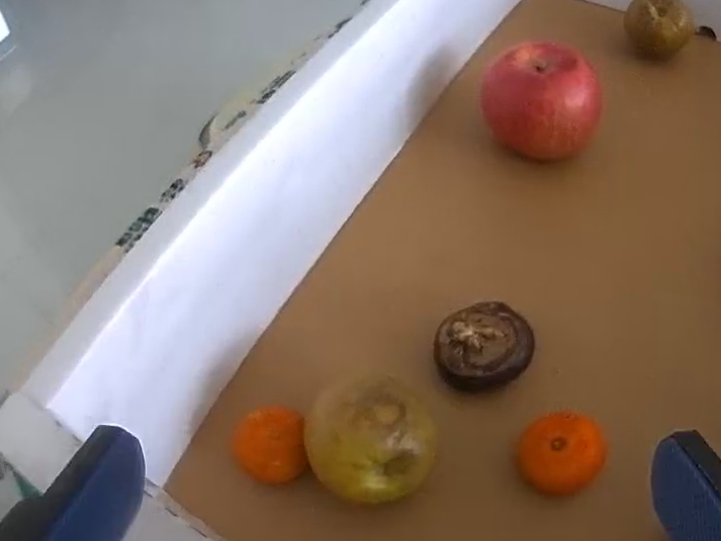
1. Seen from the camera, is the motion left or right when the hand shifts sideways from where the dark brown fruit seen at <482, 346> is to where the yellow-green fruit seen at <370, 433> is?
left
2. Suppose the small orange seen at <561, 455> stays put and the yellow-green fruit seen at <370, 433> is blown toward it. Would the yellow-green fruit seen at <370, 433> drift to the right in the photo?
yes
